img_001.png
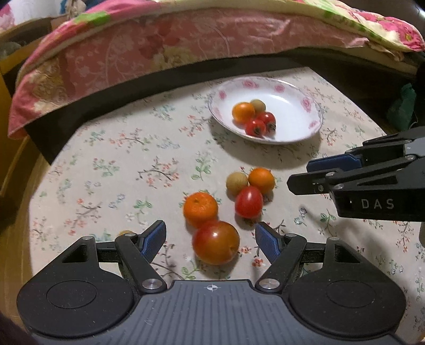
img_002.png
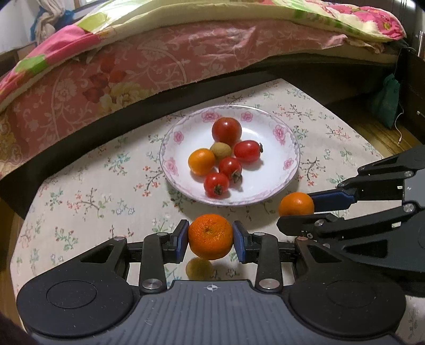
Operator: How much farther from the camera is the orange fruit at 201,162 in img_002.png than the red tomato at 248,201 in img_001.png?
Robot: 1.7 inches
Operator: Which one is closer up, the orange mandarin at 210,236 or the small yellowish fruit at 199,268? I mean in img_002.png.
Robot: the orange mandarin
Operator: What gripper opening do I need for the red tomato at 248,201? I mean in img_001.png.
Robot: roughly 1.1 inches
